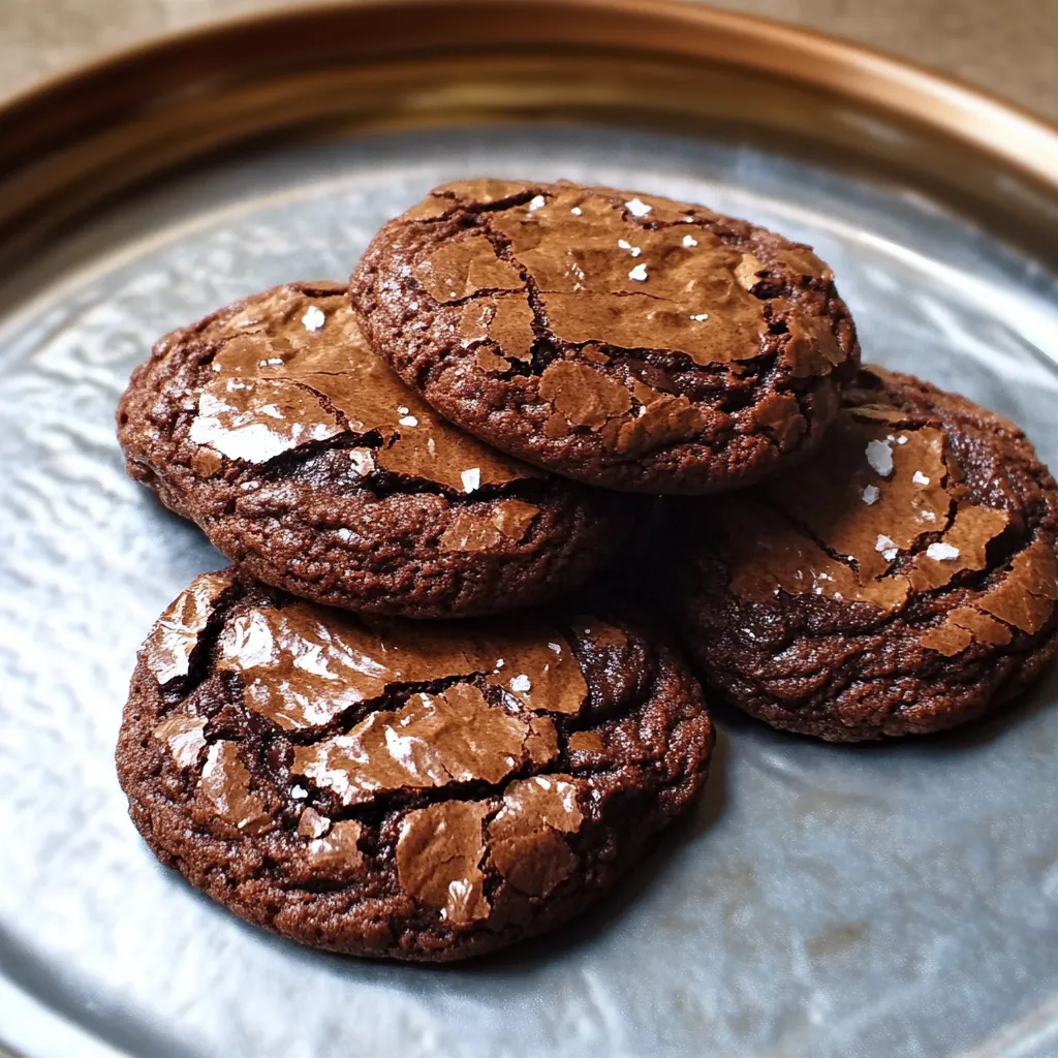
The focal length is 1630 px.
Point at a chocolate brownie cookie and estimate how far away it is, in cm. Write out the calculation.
Position in the image: (405, 765)
Edges: (118, 752), (702, 778)
Size in pixels = √((702 − 118)² + (778 − 752)²) = 585 px
Real size ≈ 7.8 cm
Depth = focal length × real size ÷ size in pixels = 1630 × 7.8 ÷ 585 = 21.7 cm
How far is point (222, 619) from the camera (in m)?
0.230
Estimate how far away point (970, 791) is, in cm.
23.2
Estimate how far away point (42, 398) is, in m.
0.285
